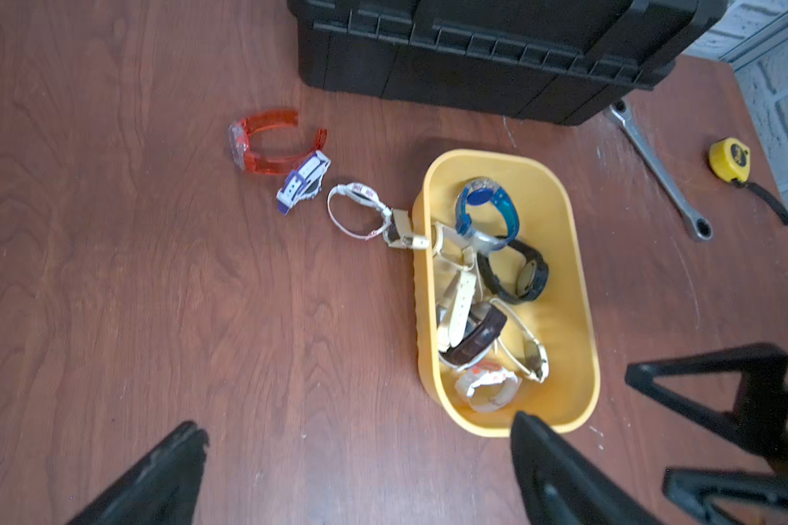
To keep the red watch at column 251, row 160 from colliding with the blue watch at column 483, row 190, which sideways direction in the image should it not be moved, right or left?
right
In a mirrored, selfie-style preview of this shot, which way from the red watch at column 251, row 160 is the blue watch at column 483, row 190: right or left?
left
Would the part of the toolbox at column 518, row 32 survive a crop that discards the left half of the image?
yes
